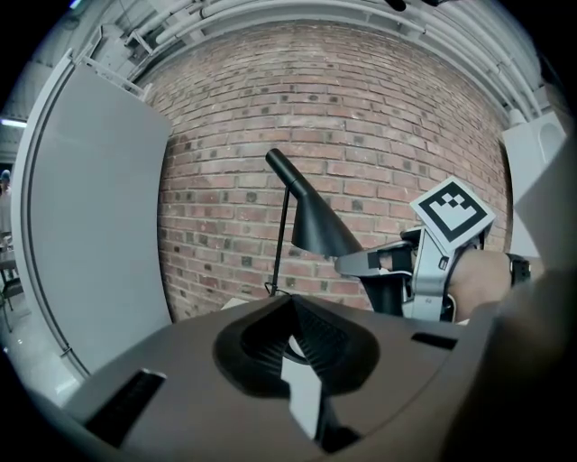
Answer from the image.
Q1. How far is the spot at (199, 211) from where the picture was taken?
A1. Roughly 48.1 cm from the viewpoint.

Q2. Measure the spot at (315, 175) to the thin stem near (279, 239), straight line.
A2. Roughly 25.5 cm in a straight line.

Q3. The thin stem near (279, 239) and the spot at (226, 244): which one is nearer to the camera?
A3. It's the thin stem near (279, 239).

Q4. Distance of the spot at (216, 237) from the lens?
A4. Somewhere near 48.0 cm.

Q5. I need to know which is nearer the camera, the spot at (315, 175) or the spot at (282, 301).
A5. The spot at (282, 301) is nearer the lens.

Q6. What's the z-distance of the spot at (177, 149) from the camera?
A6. 47.1 cm or so.

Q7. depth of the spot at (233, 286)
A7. The spot at (233, 286) sits about 48.8 cm away.

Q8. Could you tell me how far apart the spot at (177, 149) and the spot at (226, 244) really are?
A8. It's about 51.9 cm.

